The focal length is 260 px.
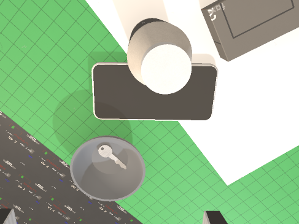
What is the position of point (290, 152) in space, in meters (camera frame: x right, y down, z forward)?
(0.190, 0.055, 0.369)

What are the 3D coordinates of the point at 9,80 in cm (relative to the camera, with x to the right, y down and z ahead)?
(-17.3, -3.9, 31.3)

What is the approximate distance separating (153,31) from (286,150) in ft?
0.914

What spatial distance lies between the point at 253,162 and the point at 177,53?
27.2 cm

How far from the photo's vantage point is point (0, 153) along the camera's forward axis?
140.2cm

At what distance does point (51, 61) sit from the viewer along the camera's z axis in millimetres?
308

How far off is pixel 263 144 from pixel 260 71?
0.331 ft

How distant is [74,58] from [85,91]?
0.043m

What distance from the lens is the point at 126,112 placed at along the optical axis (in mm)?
327

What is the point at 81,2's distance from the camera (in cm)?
28.6

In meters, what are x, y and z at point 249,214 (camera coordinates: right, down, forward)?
(0.149, 0.154, 0.406)

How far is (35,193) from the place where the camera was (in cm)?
151.0

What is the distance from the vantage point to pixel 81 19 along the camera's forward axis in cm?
29.3

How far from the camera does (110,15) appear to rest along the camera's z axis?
29.3 cm

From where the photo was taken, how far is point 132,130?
13.63 inches

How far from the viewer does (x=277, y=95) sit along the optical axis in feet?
1.109
